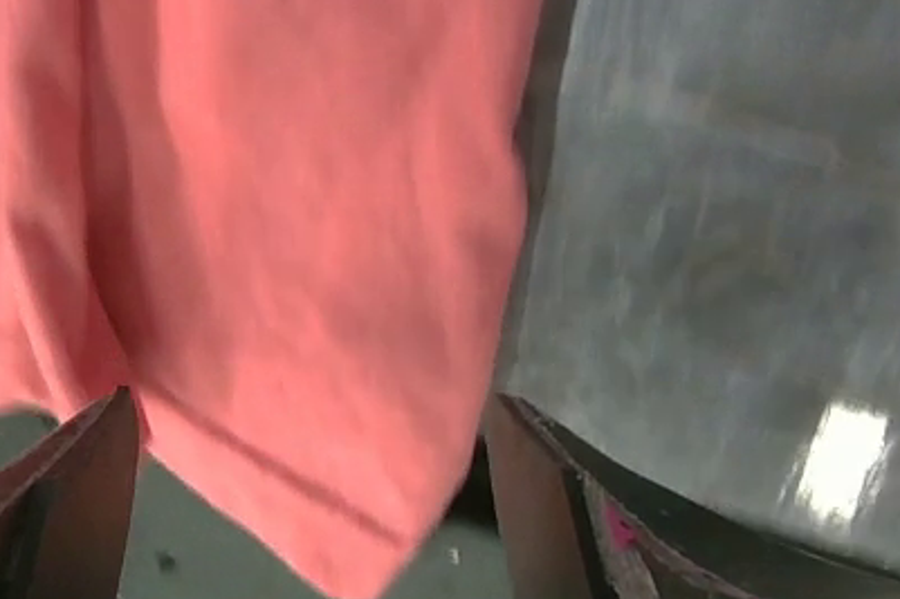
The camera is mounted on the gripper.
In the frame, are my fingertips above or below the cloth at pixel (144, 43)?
below
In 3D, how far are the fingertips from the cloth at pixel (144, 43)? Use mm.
82
